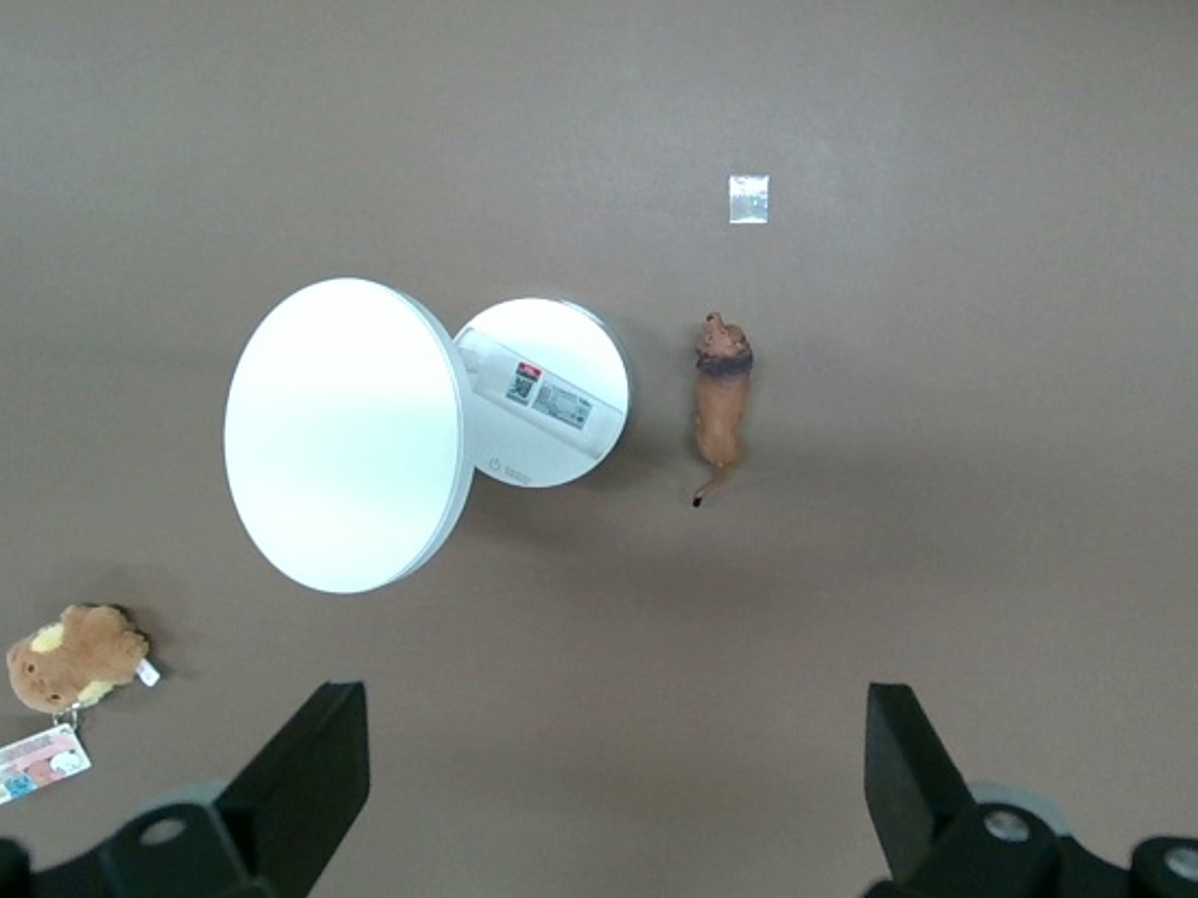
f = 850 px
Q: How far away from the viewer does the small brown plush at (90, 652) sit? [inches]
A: Depth: 22.0 in.
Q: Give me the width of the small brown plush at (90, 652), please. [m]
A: Around 0.057 m, I'd say.
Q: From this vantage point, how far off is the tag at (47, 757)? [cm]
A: 59.5 cm from the camera.
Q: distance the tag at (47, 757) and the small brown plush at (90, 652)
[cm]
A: Close to 10.8 cm.
